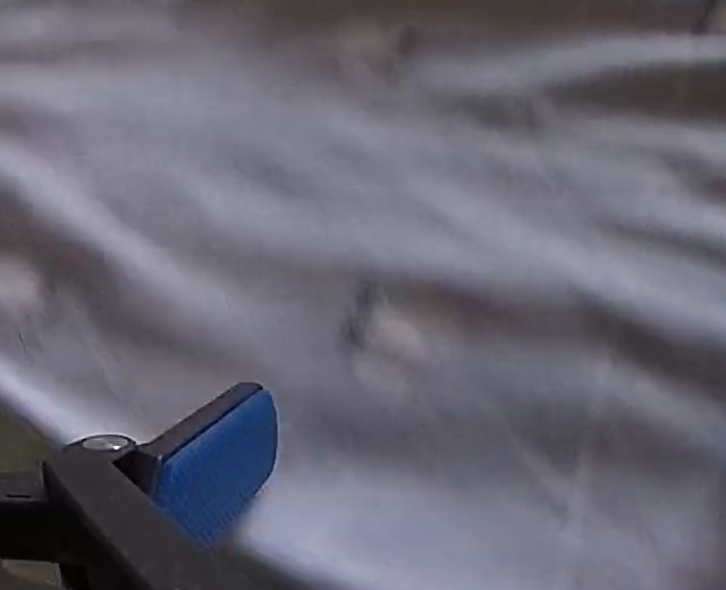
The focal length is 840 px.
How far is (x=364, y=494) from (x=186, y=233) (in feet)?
0.273

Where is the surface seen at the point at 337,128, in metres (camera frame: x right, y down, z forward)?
(-0.007, -0.044, 0.221)

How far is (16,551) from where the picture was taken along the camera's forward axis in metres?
0.092

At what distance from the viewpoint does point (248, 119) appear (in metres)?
0.231

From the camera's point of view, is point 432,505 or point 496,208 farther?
point 496,208

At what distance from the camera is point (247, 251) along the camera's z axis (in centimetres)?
20.0

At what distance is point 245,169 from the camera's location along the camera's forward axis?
0.715 feet

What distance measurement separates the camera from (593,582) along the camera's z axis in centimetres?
14.1

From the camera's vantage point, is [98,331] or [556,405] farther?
[98,331]

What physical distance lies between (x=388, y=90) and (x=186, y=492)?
144 mm

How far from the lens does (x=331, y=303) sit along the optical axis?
18.6 centimetres

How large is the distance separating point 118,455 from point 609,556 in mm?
88

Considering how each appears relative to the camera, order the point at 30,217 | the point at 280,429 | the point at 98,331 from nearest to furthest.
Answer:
the point at 280,429 → the point at 98,331 → the point at 30,217

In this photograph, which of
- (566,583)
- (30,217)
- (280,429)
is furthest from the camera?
(30,217)

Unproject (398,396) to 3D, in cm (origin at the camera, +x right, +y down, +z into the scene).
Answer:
(0.7, 2.0, 17.0)

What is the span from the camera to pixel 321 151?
8.53 inches

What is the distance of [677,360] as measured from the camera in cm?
16.1

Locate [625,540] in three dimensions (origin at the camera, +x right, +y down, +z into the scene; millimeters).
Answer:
(46, 45, 144)

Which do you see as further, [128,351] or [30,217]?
[30,217]

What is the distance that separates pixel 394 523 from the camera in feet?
0.509

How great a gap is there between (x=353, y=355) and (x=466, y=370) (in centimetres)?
2.4

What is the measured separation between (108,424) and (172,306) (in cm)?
3.2

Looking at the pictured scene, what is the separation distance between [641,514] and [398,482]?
0.151 ft
